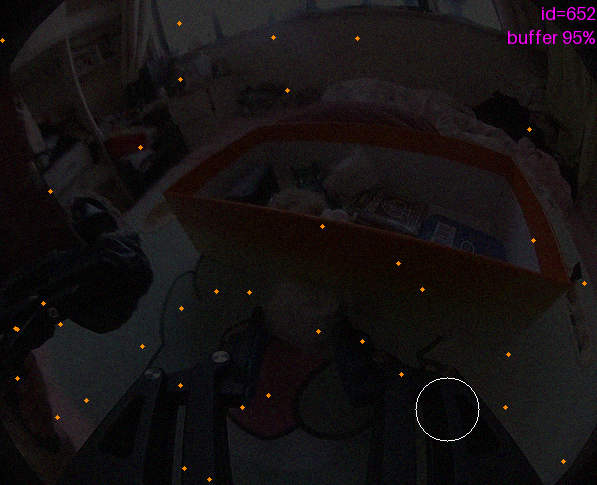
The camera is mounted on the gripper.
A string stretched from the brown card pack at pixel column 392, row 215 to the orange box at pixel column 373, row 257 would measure 0.070 m.
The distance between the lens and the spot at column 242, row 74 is 1.094 m.
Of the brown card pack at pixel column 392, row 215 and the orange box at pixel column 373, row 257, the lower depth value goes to the orange box.
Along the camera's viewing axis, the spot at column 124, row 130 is 1.095 m out.
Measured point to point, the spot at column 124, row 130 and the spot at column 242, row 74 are 0.910 m apart.
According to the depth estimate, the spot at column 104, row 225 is 0.100 m from the camera.
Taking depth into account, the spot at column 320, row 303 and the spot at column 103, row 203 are 0.144 m apart.
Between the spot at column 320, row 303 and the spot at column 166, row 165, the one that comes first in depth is the spot at column 320, row 303.
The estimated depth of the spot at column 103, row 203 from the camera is 0.104 m.
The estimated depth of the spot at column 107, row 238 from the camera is 0.094 m.
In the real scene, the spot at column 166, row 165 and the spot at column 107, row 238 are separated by 1.559 m, point to point.
